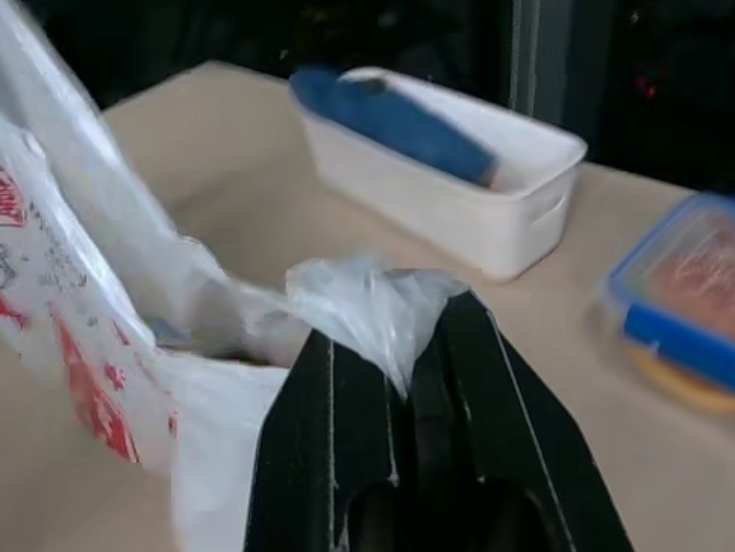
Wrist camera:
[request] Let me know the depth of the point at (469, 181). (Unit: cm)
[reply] Approximately 45.3 cm
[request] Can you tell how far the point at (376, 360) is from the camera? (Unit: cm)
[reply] Approximately 7.4 cm
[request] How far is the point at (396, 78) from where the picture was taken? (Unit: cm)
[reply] Approximately 55.8 cm
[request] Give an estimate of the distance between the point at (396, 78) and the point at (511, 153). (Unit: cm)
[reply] Approximately 14.9 cm
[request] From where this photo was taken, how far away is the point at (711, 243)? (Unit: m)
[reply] Approximately 0.380 m
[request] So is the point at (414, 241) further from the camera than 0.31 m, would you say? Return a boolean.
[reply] True
